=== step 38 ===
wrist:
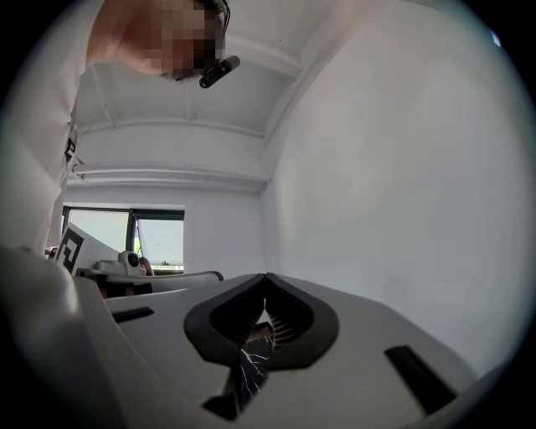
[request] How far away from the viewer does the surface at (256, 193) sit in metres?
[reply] About 1.92 meters.
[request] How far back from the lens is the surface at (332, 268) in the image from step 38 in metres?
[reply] The camera is 0.70 meters from the surface at (332, 268) in the image from step 38.
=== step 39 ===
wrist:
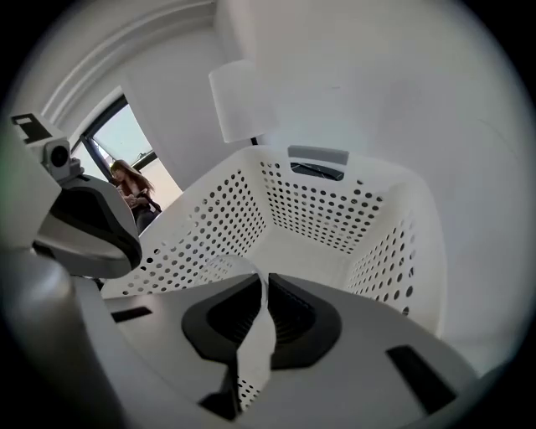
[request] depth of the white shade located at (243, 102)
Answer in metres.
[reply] I'd say 0.22 meters.
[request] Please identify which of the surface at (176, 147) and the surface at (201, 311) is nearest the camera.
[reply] Looks like the surface at (201, 311).
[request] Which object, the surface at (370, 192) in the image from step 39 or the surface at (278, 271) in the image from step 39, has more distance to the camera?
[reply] My answer is the surface at (278, 271) in the image from step 39.
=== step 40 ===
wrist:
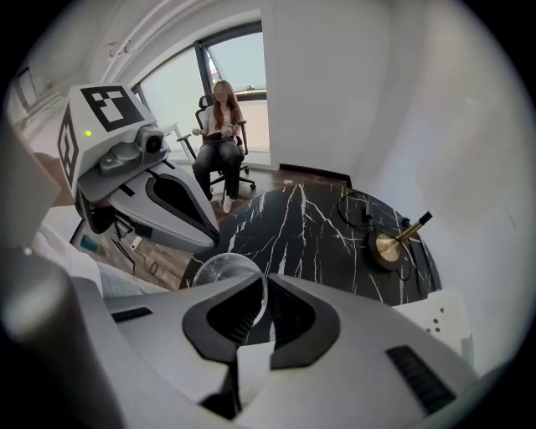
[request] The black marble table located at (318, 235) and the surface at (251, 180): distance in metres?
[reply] Approximately 1.36 meters.
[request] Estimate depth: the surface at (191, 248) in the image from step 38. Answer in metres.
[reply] It's about 1.41 meters away.
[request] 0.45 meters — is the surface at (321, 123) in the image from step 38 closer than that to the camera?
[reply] No.
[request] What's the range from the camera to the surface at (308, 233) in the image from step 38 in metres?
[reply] Estimated at 0.92 meters.
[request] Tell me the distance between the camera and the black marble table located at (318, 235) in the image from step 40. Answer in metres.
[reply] Estimated at 0.33 meters.
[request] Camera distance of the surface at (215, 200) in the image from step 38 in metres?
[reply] The depth is 1.66 meters.
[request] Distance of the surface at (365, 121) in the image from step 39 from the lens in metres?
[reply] Depth: 0.27 meters.
